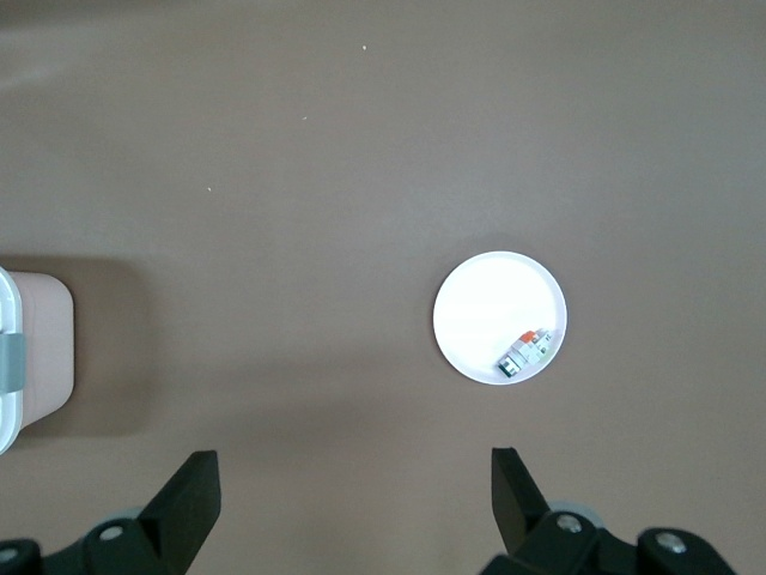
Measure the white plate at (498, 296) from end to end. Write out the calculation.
Actual size ~ 18.5 cm
Edges: (433, 318), (566, 318)
Apparent size = 566 - 433 = 133 px
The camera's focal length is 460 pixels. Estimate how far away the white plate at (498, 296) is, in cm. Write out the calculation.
Distance = focal length * actual size / apparent size = 460 * 18.5 / 133 = 64.0 cm
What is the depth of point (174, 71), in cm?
64.7
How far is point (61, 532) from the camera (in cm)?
67.0
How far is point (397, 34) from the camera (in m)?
0.643
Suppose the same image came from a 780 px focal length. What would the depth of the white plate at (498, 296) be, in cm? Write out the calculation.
Distance = focal length * actual size / apparent size = 780 * 18.5 / 133 = 108.5 cm
